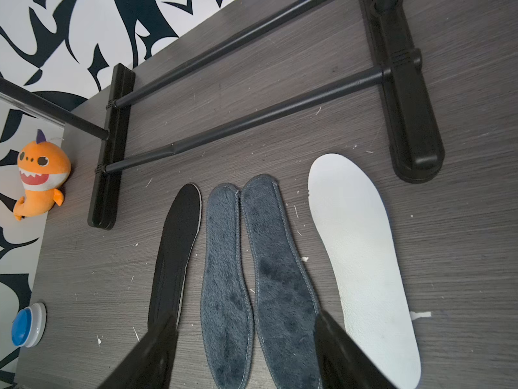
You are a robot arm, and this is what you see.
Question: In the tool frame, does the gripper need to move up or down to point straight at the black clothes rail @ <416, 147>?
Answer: Up.

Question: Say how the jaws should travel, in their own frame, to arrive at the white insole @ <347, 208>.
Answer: 4.3 inches right; 1.3 inches down; 6.0 inches forward.

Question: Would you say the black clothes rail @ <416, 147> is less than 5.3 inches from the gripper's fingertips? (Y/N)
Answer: N.

